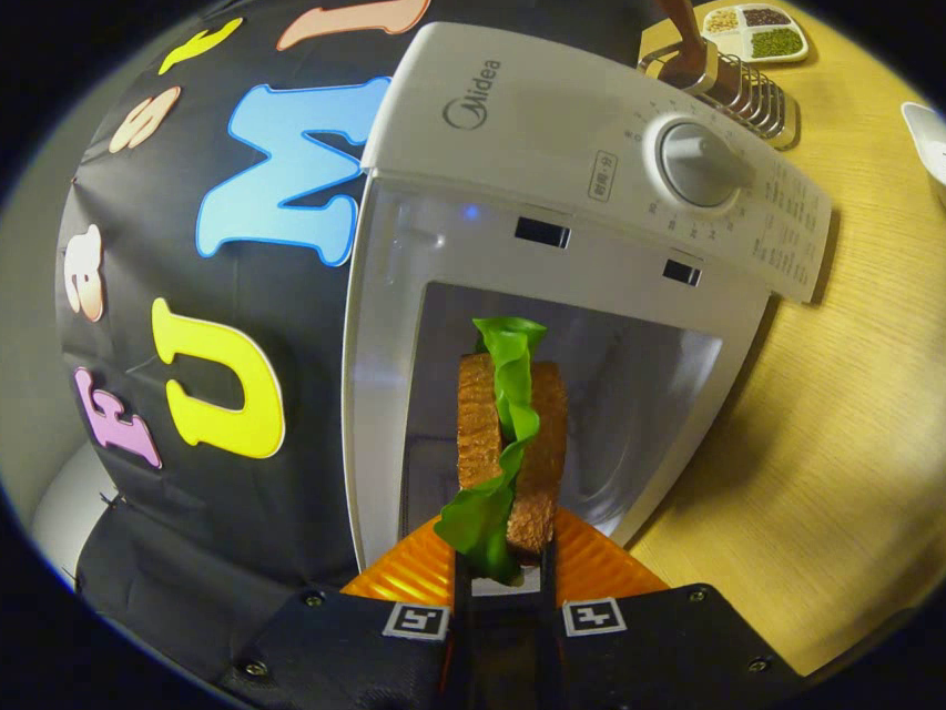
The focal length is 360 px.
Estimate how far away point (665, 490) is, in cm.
25.7
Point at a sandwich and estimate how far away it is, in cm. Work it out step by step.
Position in the image: (511, 396)
Edges: (457, 442), (564, 458)
Size in pixels = √((564 − 457)² + (458 − 442)²) = 108 px
Actual size ≈ 3.8 cm
Distance from the camera = focal length × actual size / size in pixels = 360 × 3.8 / 108 = 12.7 cm
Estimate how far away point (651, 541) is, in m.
0.277
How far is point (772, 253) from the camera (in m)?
0.117
